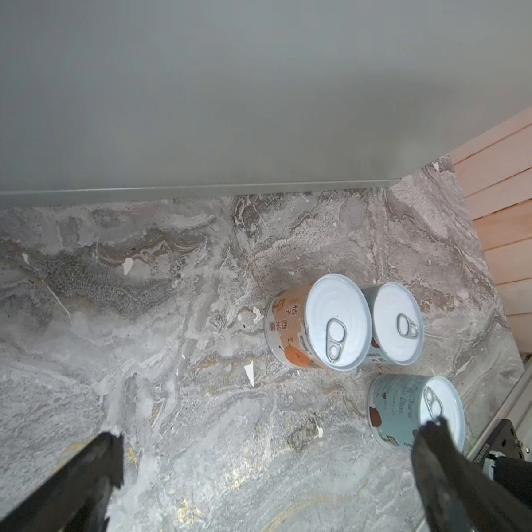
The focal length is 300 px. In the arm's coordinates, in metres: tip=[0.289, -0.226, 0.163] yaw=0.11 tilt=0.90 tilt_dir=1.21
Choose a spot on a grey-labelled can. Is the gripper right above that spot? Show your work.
Grey-labelled can: at (394, 309)
Where the gripper would land: (155, 407)
Offset right in the image ≈ 0.205 m
Offset up in the image ≈ 0.077 m
Image right, in the arm's axes = (cos(yaw), sin(yaw)) = (cos(0.11), sin(0.11)) = (0.994, 0.110)
Image up, in the arm's axes = (-sin(yaw), cos(yaw)) = (-0.110, 0.994)
Move = offset right × image right + offset up × image up = 0.205 × (0.994, 0.110) + 0.077 × (-0.110, 0.994) = (0.195, 0.099) m
New position = tip + move = (0.289, -0.226) + (0.195, 0.099) = (0.484, -0.127) m
Length of the move = √(0.195² + 0.099²) = 0.219 m
Lined up (within 0.02 m)? 0.219 ≥ 0.02, so no
